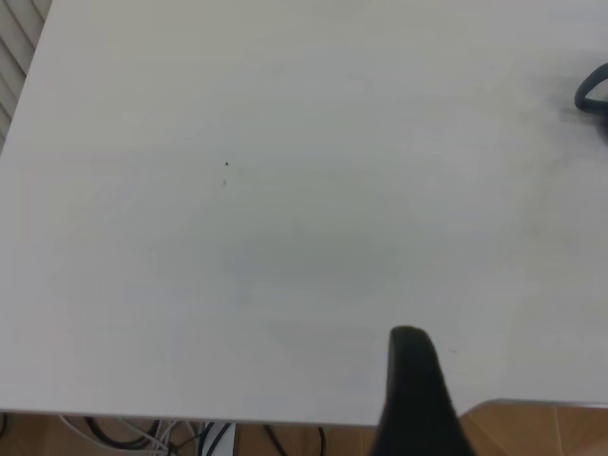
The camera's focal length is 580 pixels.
Not the pixel distance, the real one: how far is pixel x=5, y=75 from pixel x=114, y=307? -> Around 11.7in, point to point.
Say whether pixel x=5, y=75 sits closer to the lens than pixel x=233, y=385 does. True or false? -> False
How far is pixel x=321, y=45 from where the picture was taken? -> Roughly 24.9in from the viewpoint.
Tell me the distance from the viewpoint to pixel x=85, y=135. -> It's 23.2in away.
From the camera, how far is pixel x=442, y=242? -> 20.7in or so.
Taking depth into account, what's the distance between pixel x=321, y=45 and pixel x=442, y=242? -> 10.3in
